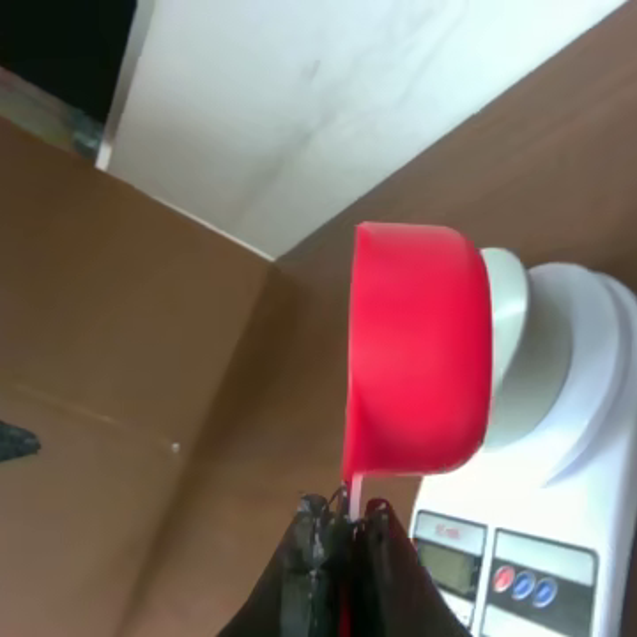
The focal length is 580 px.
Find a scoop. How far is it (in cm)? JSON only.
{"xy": [418, 404], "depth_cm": 10.5}
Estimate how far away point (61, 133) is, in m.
1.06
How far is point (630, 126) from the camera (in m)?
0.41
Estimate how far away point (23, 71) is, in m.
1.05
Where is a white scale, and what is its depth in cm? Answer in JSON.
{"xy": [524, 519], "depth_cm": 29.8}
